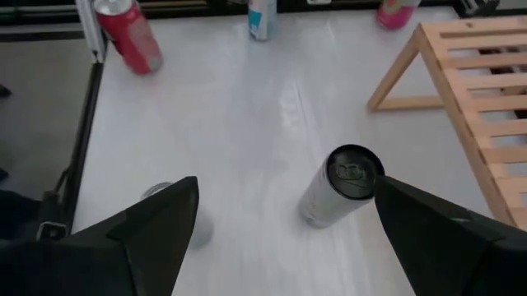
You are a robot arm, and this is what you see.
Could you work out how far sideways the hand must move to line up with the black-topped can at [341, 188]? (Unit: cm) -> 6.0 to the right
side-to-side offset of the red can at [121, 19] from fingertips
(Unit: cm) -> 21.3 to the left
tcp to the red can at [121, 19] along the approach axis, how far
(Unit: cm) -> 32.2
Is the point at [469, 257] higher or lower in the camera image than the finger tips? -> lower
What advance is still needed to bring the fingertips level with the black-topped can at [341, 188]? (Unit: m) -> 0.118
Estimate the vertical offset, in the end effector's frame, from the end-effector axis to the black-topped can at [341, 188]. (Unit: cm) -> 6.4 down
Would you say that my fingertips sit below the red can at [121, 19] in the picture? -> yes
